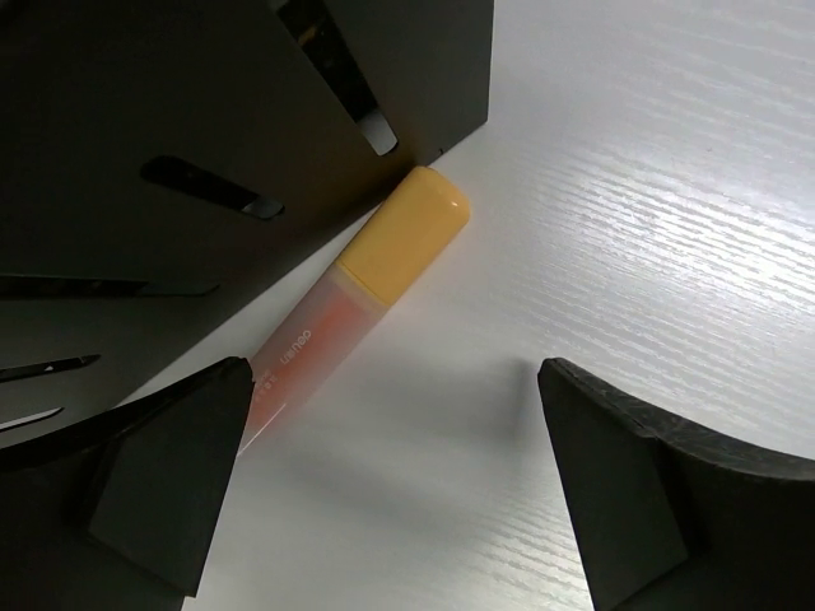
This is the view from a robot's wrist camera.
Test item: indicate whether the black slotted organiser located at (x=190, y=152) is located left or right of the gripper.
Left

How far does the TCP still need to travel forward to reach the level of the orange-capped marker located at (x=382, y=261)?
Approx. 1.0 inches

